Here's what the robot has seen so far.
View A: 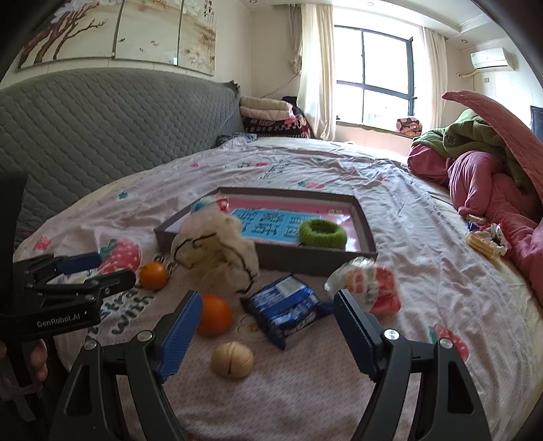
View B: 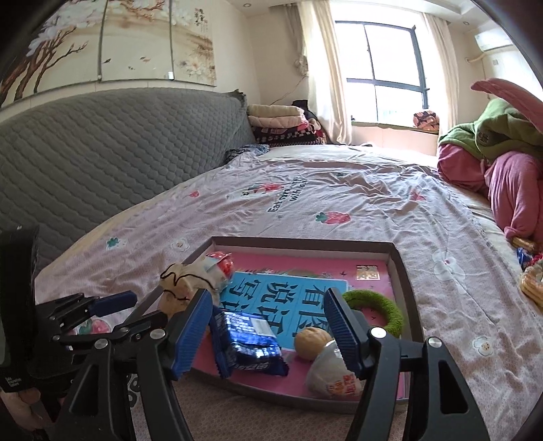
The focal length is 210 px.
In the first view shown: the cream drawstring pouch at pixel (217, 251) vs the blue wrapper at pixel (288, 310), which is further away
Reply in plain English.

Given the cream drawstring pouch at pixel (217, 251) and the blue wrapper at pixel (288, 310), the farther one from the lens is the cream drawstring pouch.

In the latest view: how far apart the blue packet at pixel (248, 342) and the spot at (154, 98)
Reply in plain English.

The straight-line distance between the blue packet at pixel (248, 342) and the spot at (154, 98) is 114 centimetres.

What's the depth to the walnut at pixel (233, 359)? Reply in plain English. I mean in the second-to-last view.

The walnut at pixel (233, 359) sits 13 centimetres from the camera.

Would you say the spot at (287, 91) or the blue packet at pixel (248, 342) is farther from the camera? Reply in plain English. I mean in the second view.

For the spot at (287, 91) versus the blue packet at pixel (248, 342), the deeper object is the spot at (287, 91).

